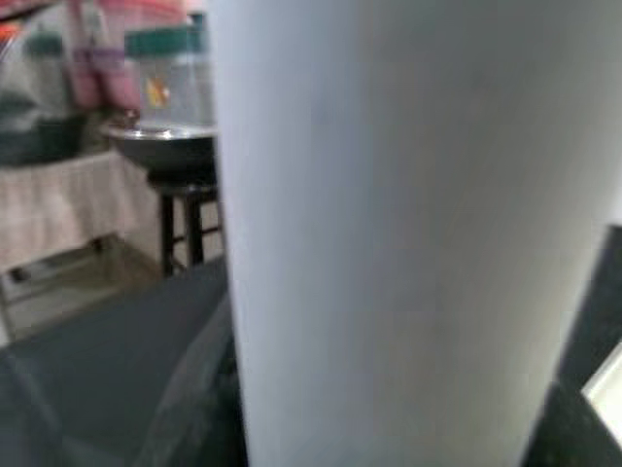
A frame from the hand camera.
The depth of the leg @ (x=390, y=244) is 44 millimeters.
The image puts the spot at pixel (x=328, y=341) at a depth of 52 millimeters.
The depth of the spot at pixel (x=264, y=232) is 49 millimeters.
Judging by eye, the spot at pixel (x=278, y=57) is 40 millimeters from the camera.
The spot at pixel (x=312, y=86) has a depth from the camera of 40 millimeters.
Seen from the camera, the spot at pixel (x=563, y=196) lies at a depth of 42 millimeters.
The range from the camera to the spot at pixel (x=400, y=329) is 49 millimeters.
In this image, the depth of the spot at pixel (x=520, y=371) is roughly 54 millimeters.
